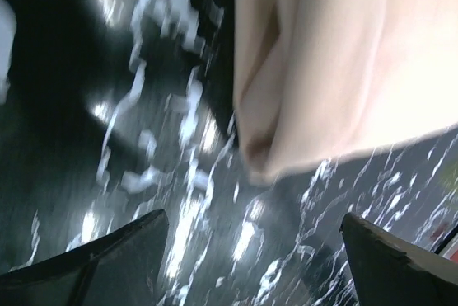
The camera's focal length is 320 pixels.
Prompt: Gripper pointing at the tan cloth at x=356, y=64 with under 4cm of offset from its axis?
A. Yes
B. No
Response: B

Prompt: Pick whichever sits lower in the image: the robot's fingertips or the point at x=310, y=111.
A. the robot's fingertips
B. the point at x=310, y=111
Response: A

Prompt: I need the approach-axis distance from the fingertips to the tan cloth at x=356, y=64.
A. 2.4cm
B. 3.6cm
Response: A

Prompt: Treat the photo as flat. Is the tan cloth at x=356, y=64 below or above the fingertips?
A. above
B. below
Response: A

